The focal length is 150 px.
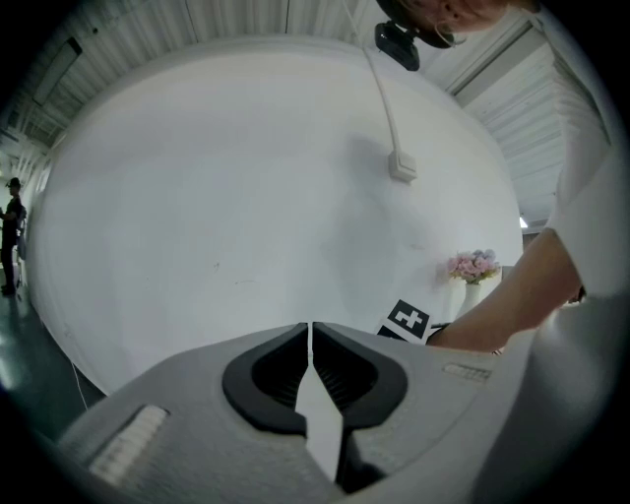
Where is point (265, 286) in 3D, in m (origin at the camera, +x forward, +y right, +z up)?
(0.354, -0.117, -0.092)

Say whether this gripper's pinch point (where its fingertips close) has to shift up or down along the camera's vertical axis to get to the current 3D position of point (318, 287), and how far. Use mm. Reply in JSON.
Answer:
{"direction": "down", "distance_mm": 44}

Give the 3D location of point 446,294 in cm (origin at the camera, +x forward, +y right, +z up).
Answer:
(44.5, 51.7, -17.3)

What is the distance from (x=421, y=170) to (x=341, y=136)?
0.339 meters

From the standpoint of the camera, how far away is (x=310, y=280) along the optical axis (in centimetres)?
37.2

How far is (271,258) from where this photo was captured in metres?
0.361

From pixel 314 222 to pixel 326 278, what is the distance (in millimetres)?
147

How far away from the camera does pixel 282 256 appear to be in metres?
0.365

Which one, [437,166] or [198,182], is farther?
[437,166]

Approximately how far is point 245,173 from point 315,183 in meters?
0.196

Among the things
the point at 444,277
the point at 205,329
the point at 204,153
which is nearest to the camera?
the point at 205,329

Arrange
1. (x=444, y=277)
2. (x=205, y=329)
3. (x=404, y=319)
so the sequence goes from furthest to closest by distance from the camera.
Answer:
(x=444, y=277)
(x=205, y=329)
(x=404, y=319)

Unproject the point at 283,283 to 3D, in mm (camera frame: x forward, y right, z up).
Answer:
(361, -73, -82)

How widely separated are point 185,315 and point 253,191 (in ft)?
1.277

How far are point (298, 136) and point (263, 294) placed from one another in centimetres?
47.3

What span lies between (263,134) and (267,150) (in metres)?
0.067

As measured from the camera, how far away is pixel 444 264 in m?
0.449

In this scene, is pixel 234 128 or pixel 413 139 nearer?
pixel 234 128

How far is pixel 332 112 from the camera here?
416mm

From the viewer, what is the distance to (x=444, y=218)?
463 millimetres

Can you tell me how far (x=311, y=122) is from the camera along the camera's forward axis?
1.317 feet

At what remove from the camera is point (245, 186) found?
362mm

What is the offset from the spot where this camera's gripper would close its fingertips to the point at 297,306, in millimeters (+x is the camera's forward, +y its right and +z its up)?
(252, -45, -90)

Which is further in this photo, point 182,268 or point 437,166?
point 437,166

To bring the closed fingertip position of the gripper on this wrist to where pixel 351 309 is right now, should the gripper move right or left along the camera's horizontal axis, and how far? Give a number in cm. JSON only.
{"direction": "right", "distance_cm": 10.0}

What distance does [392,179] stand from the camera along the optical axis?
0.431 meters

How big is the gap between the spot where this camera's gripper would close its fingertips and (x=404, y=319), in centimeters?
13.5
